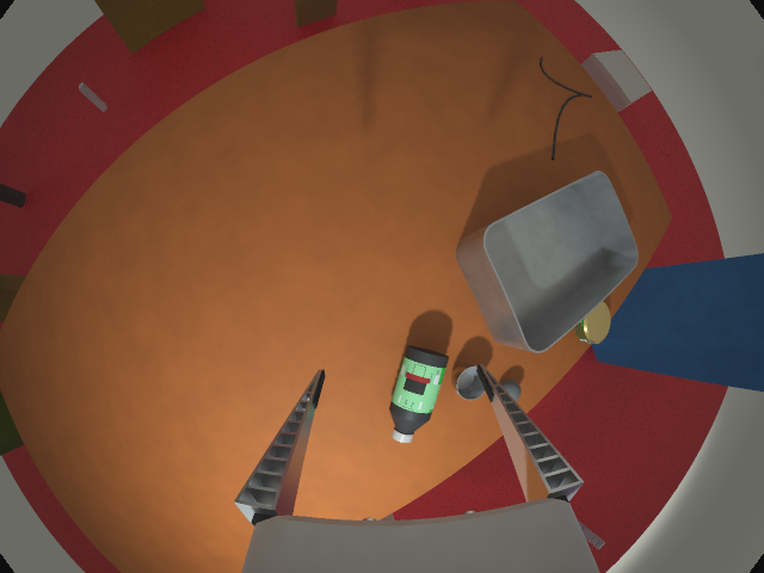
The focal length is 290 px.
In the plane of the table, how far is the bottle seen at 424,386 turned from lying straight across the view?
74 degrees
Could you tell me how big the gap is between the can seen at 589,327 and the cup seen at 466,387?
0.221 m
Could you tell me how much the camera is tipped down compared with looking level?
82 degrees
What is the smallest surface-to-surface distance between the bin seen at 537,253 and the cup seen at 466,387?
0.053 m
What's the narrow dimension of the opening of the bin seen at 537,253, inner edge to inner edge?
0.184 m
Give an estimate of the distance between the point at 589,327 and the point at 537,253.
0.168 m
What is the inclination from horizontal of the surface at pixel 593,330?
1 degree
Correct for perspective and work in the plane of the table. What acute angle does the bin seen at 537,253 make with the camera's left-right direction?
27 degrees
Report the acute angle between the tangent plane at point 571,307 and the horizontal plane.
90 degrees
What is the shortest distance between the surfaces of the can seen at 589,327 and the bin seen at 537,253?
0.020 m
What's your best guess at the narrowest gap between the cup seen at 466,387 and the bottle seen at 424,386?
0.019 m
